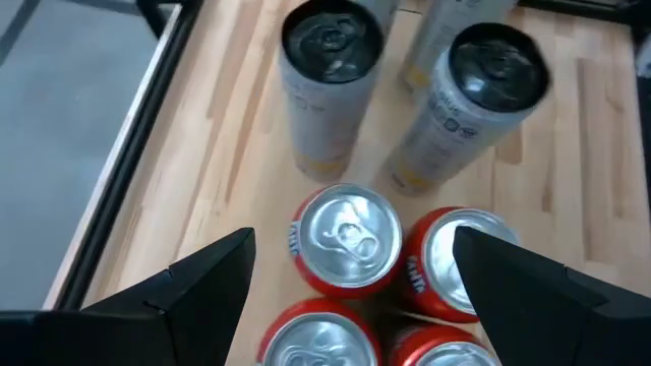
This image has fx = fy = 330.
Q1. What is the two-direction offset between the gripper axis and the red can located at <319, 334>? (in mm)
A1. 14 millimetres to the left, 65 millimetres down.

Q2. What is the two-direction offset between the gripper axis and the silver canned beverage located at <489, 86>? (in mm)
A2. 72 millimetres to the right, 46 millimetres up.

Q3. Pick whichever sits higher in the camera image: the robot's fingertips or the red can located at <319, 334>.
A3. The robot's fingertips.

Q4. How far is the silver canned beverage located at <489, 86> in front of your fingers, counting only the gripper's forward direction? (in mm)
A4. 76 millimetres.

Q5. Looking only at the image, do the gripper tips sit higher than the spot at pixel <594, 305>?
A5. Yes.

